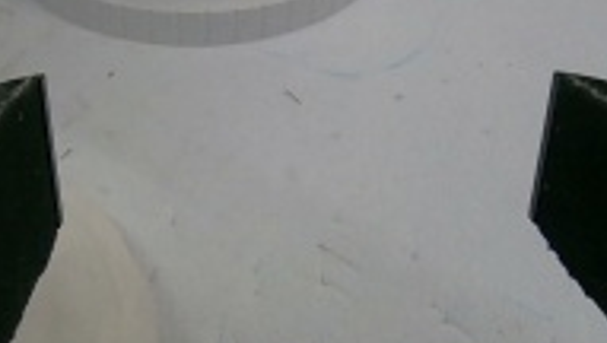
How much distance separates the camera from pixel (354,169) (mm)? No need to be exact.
215
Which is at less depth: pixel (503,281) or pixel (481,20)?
pixel (503,281)
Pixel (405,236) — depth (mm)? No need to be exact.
201
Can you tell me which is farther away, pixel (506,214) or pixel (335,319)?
pixel (506,214)
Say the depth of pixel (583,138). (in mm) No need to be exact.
103
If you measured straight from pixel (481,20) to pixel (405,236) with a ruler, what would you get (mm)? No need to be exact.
107
